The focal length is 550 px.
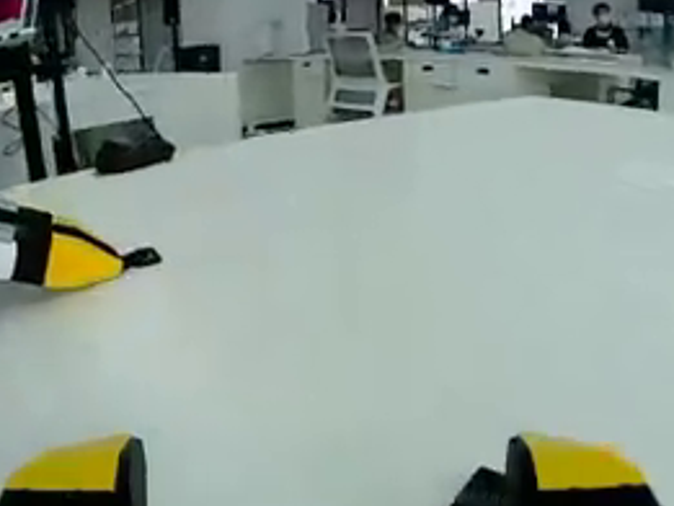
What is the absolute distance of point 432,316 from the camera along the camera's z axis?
0.28 meters

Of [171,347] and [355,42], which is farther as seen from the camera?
[355,42]

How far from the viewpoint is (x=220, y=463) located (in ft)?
0.57

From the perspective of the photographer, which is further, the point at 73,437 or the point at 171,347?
the point at 171,347

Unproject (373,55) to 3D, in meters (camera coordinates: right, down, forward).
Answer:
(0.234, -1.261, 3.342)

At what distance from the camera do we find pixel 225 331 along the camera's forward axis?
0.27 meters

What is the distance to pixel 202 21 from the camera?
4643 mm

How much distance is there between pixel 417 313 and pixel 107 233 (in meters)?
0.27

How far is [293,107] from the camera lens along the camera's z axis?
442.0cm

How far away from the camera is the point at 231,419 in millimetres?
197

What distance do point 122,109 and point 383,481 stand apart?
7.397 ft

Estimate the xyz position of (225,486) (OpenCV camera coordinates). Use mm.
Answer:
(-35, 75, 162)

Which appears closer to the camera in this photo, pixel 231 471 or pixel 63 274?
pixel 231 471

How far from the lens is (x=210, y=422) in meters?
0.20

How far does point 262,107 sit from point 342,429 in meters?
4.67

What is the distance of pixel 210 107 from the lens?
2.38m

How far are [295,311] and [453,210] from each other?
22.1 cm

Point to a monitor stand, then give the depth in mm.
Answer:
(32, 114), 888 mm
